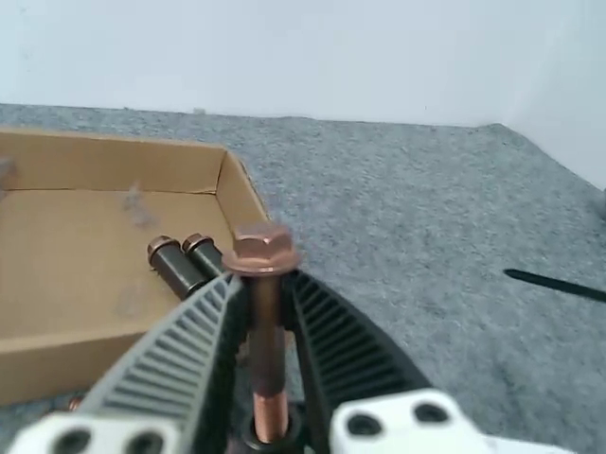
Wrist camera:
The distance between the lens and the spot at pixel (94, 211) is 10.7 in.
From the camera's viewpoint, the farther of the upright copper hex-head bolt at (265, 345) and the spot at pixel (309, 359) is the upright copper hex-head bolt at (265, 345).
The z-distance from the camera to the spot at pixel (317, 241) is 11.7 in.
The camera depth at the spot at pixel (456, 270) is 12.0 in.
In camera coordinates, the spot at pixel (206, 335) has a depth of 3.8 in.
Measured from the camera, the farther of the spot at pixel (111, 187) and the spot at pixel (281, 283) is the spot at pixel (111, 187).
